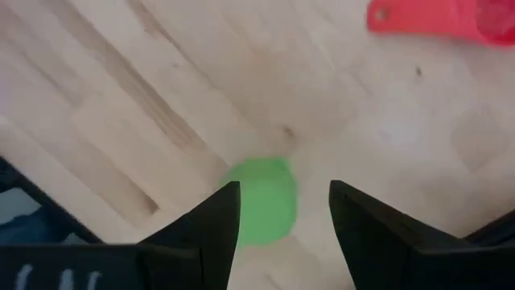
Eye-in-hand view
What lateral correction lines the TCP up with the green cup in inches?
0.3 in to the left
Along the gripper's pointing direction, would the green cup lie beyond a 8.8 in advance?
nope
